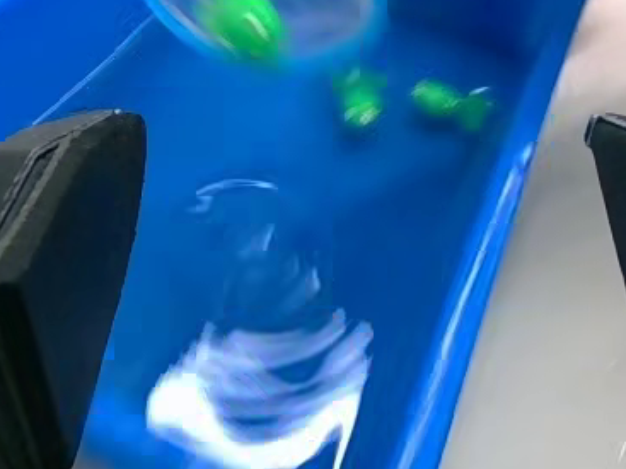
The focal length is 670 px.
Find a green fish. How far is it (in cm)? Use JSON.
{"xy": [440, 101], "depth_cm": 30.8}
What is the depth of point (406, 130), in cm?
30.1
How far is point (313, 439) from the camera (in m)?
0.20
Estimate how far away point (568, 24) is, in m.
0.27
